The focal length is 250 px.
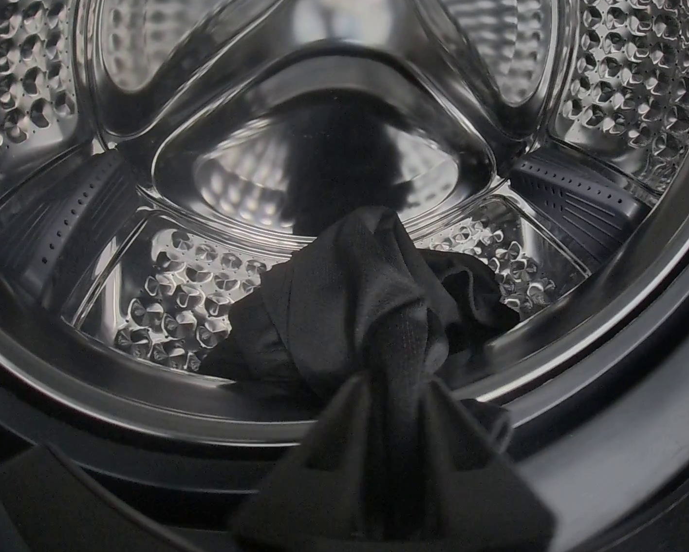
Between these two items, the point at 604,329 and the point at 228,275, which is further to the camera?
the point at 228,275

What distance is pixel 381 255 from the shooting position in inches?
3.94

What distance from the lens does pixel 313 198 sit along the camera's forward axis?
276mm

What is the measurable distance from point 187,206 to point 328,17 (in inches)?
8.67

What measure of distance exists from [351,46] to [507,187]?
0.233m

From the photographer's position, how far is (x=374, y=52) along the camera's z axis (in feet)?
0.504

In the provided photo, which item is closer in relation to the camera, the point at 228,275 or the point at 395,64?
the point at 395,64

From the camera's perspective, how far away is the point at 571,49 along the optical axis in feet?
0.436

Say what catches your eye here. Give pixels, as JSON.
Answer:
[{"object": "drum", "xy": [603, 15]}]

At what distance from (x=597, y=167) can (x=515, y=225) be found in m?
0.107

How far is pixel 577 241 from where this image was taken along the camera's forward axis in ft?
0.537

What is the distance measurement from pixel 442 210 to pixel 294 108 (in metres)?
0.209

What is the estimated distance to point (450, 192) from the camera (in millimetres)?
283

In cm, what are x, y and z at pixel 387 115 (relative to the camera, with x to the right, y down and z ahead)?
(3.6, -14.6, 20.1)

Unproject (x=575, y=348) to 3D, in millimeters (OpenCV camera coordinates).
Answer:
(96, 35, 80)

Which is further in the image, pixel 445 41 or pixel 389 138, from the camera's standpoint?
pixel 389 138

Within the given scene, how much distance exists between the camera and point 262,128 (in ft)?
0.659

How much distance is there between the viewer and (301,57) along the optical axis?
0.152 m
